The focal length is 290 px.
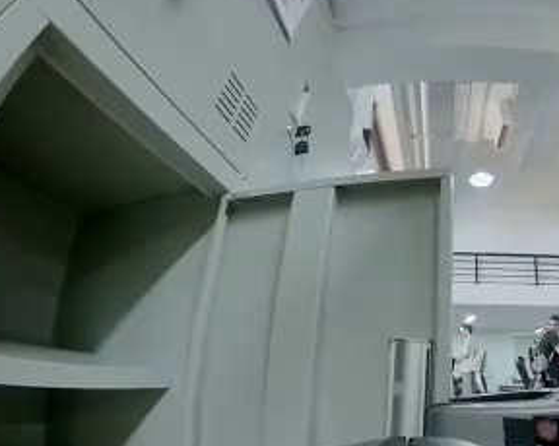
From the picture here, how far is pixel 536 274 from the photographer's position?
4.38 meters

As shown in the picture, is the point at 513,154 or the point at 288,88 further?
the point at 513,154

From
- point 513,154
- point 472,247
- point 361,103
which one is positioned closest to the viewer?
point 361,103

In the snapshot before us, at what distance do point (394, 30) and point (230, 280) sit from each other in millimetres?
1680

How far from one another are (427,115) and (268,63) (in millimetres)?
5041

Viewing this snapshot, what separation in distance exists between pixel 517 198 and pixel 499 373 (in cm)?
379.3

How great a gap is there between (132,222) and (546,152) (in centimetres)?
611.5

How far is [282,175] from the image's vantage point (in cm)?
47.8

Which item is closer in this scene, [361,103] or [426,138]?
[361,103]

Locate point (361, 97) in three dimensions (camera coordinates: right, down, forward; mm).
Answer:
(674, -1163, 2625)

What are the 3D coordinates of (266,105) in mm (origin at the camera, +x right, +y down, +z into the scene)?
(-23, -167, 442)

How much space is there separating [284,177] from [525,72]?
150.8cm

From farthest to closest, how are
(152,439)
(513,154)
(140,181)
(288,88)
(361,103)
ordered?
1. (513,154)
2. (361,103)
3. (288,88)
4. (140,181)
5. (152,439)

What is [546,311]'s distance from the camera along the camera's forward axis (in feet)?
13.14

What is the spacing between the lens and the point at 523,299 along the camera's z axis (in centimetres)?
439.9

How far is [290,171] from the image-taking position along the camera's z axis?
50.0 cm

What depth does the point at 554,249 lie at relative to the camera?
4.26 m

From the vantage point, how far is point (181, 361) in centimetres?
32.4

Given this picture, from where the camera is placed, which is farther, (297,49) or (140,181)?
(297,49)

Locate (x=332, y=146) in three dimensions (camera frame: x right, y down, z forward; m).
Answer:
(0.113, -0.175, 0.676)

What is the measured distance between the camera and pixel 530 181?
4.63 m

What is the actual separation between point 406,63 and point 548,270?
5.81 m

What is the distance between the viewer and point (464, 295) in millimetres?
5178
